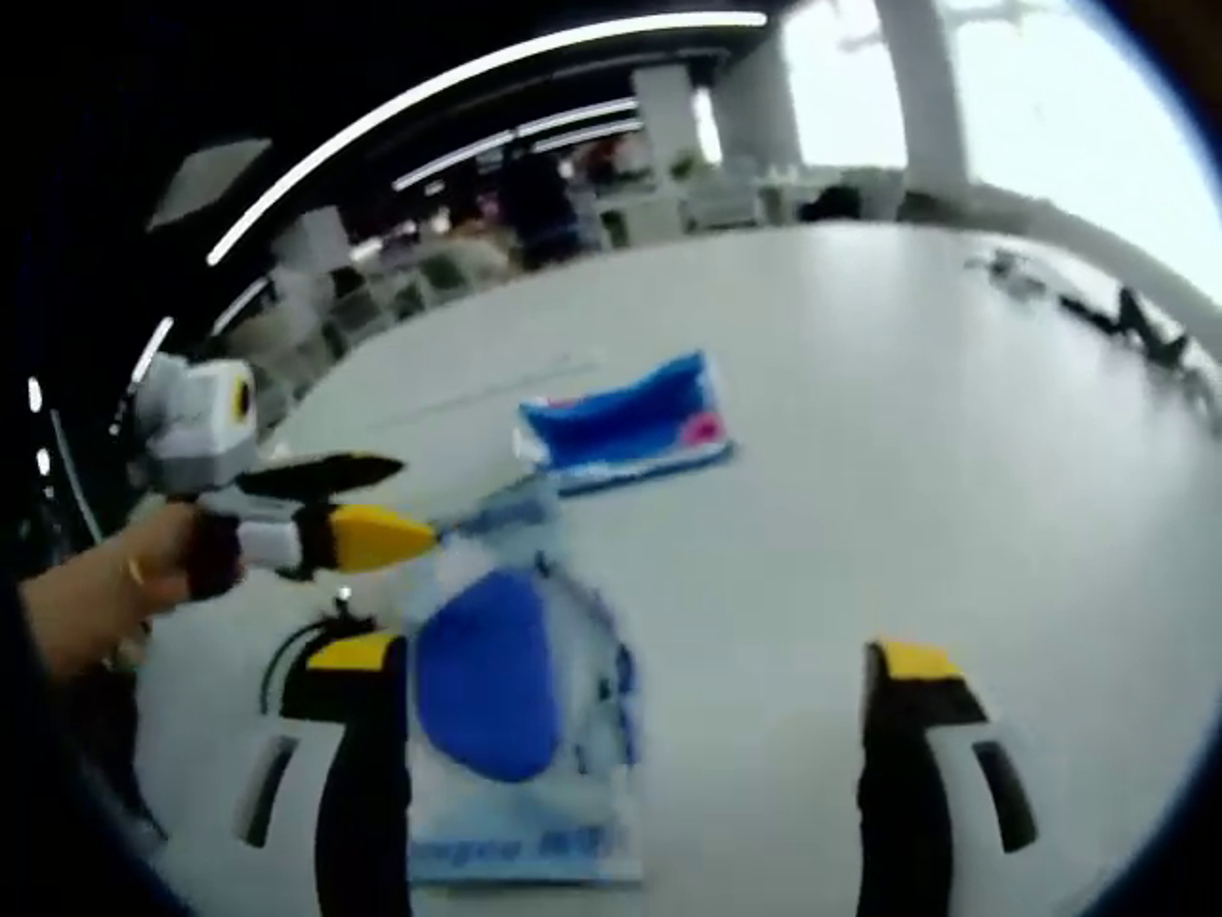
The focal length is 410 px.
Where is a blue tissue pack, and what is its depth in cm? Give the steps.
Position in the image: (659, 425)
Edges: (529, 459), (717, 403)
Size in pixels = sqrt((717 - 529)^2 + (459 - 403)^2) = 196 px
True size: about 13.0 cm
Depth = focal length * true size / size in pixels = 410 * 13.0 / 196 = 27.2 cm
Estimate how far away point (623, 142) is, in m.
4.119
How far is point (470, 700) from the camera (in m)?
0.146
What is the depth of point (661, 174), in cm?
421.3
